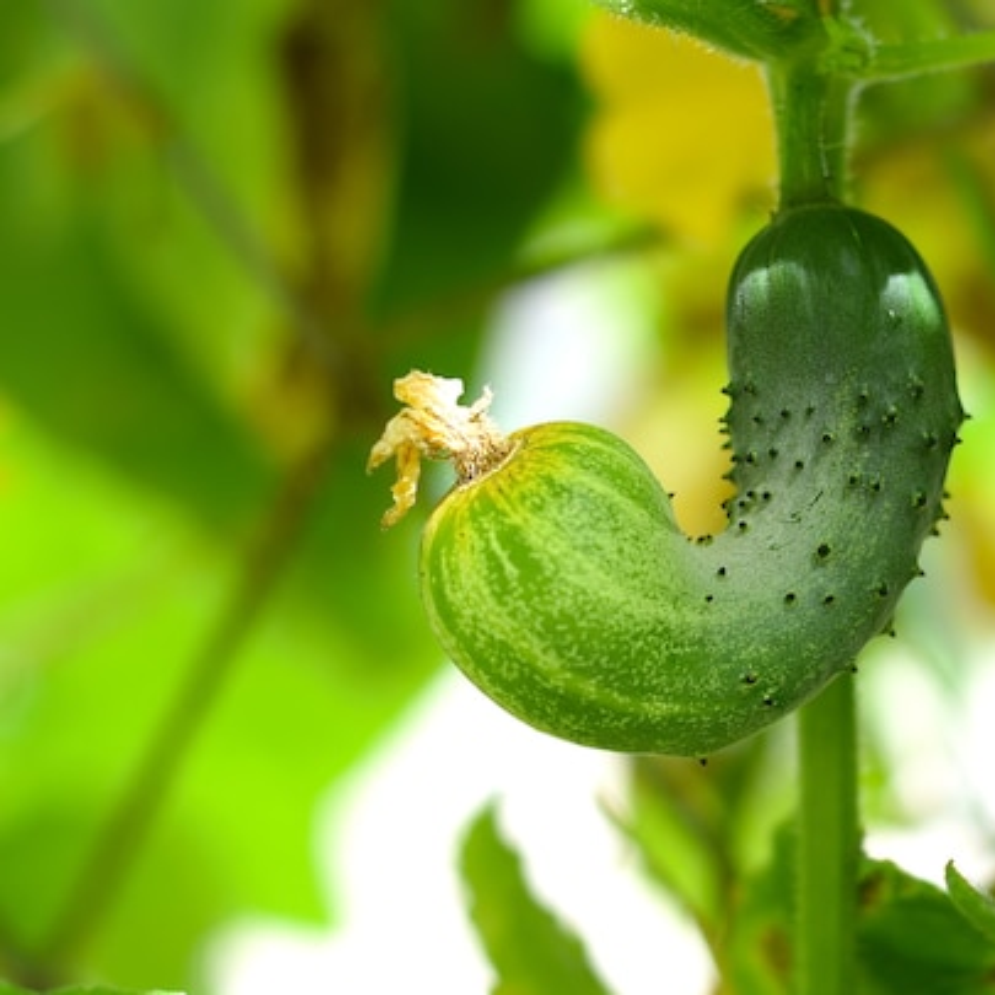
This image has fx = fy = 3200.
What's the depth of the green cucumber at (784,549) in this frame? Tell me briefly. It's about 40.4 centimeters away.
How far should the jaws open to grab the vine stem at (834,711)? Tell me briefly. 0.9 centimeters, roughly.
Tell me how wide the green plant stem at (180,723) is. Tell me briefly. I'd say 0.9 centimeters.
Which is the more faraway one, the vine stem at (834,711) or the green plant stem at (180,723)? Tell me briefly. The green plant stem is further.
